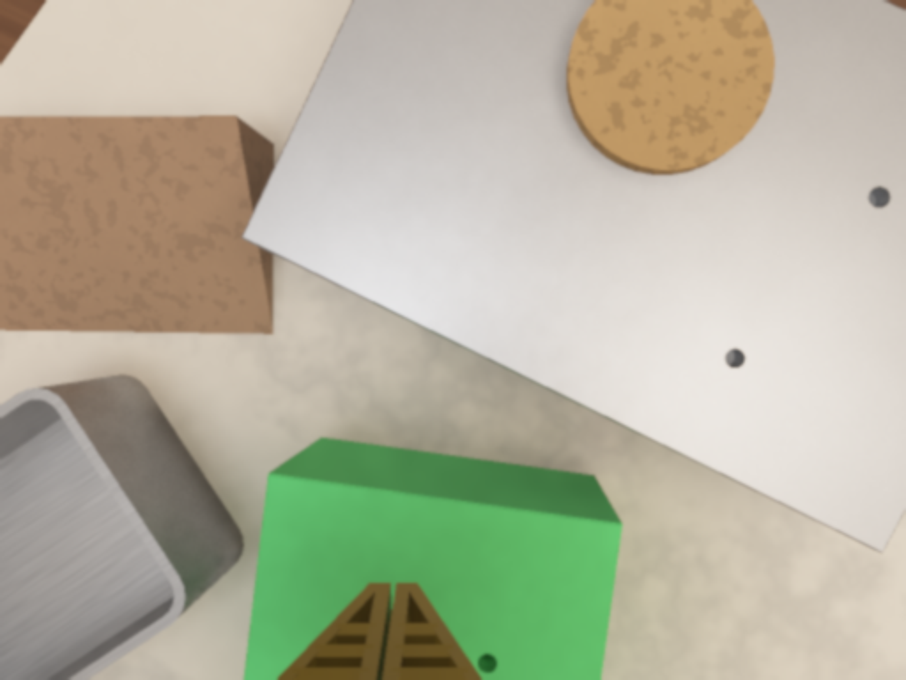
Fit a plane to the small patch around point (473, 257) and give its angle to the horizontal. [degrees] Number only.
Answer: 0
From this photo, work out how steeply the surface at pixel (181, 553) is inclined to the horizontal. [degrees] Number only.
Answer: 90
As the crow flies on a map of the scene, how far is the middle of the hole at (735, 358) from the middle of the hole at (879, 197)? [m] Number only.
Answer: 0.044
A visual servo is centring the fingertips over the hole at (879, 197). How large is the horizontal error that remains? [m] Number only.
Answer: 0.116
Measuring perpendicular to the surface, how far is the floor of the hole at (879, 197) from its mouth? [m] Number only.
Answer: 0.006
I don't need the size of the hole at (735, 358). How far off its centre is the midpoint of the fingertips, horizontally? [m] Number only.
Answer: 0.074
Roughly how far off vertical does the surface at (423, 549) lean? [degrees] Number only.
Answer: 90
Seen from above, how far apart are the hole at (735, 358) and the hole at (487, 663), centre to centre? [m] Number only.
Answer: 0.083
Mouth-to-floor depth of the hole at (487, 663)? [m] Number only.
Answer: 0.007
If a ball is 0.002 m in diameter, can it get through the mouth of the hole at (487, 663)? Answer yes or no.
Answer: Yes.
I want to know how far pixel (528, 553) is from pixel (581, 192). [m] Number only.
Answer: 0.077
